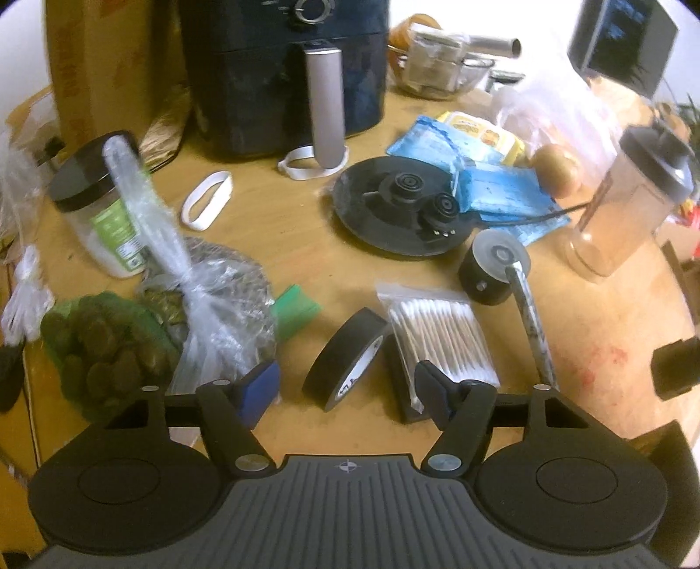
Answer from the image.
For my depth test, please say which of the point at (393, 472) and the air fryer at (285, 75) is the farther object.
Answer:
The air fryer at (285, 75)
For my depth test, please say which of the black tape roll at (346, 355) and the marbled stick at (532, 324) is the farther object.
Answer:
The marbled stick
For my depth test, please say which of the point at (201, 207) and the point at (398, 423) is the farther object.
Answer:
The point at (201, 207)
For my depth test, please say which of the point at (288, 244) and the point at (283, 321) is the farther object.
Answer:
The point at (288, 244)
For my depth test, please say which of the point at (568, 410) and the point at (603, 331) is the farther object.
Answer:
The point at (603, 331)
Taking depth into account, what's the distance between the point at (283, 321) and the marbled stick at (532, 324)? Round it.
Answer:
About 17 cm
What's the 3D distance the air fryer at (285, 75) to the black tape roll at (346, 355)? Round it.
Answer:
About 26 cm
